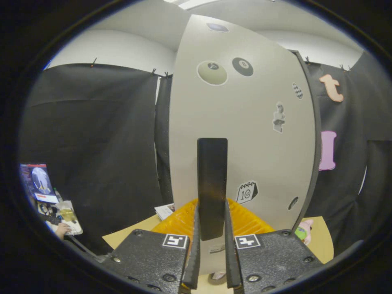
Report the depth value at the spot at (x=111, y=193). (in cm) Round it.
93
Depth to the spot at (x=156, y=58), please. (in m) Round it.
1.21
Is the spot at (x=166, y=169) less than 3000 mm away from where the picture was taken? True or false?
True
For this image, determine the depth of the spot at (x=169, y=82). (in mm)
1223
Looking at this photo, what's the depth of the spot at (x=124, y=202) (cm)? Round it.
101
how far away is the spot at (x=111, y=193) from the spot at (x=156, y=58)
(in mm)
1700
